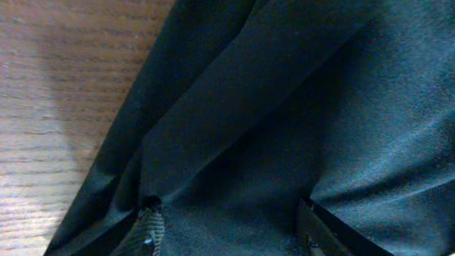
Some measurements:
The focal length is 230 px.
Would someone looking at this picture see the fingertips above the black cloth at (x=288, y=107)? No.
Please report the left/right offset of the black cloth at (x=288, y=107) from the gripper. Around 0.023 m to the right.
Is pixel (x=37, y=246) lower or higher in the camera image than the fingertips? In the camera image, pixel (x=37, y=246) appears lower than the fingertips.
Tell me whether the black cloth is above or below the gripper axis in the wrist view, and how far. Move 0.041 m up.
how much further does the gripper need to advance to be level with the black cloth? About 0.012 m, forward only.
